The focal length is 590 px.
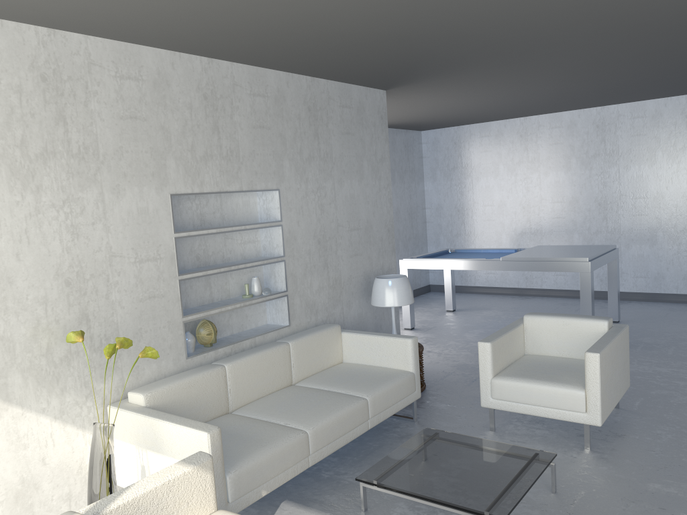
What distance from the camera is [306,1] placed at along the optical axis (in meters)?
2.76

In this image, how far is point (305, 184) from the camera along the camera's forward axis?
443cm

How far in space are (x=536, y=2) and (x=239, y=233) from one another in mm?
2360

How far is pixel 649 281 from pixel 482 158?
2775 millimetres

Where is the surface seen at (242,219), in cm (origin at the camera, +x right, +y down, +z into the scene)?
(-71, -27, 421)

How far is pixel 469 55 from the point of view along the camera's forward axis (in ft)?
13.5

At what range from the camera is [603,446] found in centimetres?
355

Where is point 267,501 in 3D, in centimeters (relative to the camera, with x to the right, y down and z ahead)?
(-41, 130, 317)

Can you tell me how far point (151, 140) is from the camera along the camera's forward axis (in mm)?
3354

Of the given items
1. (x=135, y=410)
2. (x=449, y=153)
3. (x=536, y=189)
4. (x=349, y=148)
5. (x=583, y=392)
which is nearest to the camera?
(x=135, y=410)

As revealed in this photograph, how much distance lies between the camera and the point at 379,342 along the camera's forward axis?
4.22 meters

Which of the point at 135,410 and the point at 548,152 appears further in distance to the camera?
the point at 548,152

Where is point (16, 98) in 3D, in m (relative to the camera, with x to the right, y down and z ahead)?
(-1.52, -0.74, 2.77)

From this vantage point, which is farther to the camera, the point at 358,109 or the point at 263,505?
the point at 358,109

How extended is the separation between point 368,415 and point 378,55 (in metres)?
2.32

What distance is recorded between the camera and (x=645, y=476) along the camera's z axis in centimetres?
317

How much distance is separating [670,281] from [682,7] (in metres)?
4.90

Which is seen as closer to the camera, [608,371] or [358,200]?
[608,371]

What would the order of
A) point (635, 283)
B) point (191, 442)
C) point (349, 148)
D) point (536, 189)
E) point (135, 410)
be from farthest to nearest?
point (536, 189), point (635, 283), point (349, 148), point (135, 410), point (191, 442)

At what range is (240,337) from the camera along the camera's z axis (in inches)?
158

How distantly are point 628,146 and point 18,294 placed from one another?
708 cm

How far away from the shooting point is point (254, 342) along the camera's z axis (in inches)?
158

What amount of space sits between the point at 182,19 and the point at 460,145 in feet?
21.0
